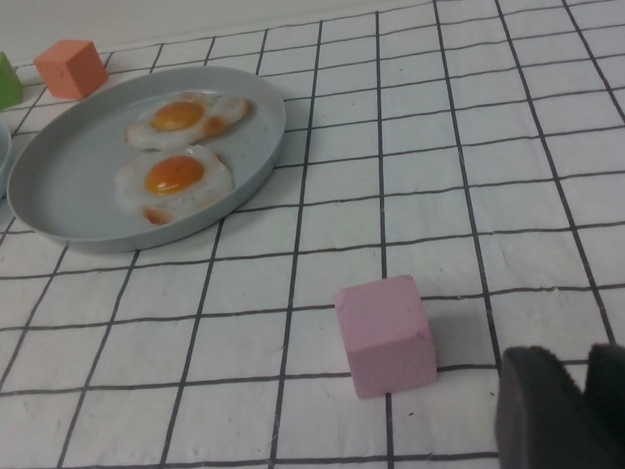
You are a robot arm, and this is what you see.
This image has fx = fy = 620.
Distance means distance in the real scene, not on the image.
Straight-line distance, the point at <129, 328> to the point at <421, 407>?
6.2 inches.

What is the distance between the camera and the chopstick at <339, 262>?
Chopstick not visible.

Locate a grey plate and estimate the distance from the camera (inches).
<65, 191>, 16.5 inches

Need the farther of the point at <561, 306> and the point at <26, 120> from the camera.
The point at <26, 120>.

